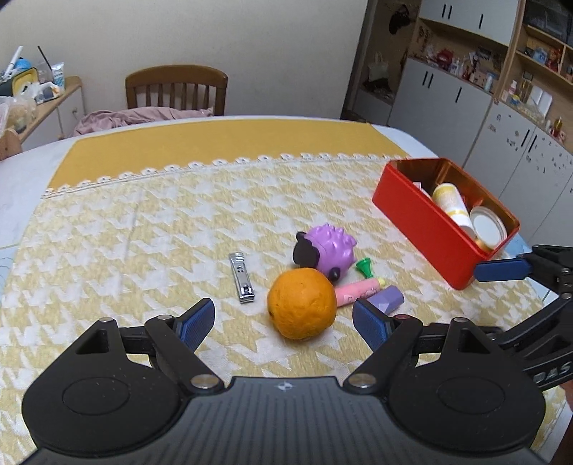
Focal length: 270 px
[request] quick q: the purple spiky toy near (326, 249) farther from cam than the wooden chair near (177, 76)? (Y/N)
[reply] N.
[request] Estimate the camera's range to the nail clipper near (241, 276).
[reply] 238 mm.
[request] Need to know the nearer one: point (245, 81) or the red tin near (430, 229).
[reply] The red tin near (430, 229).
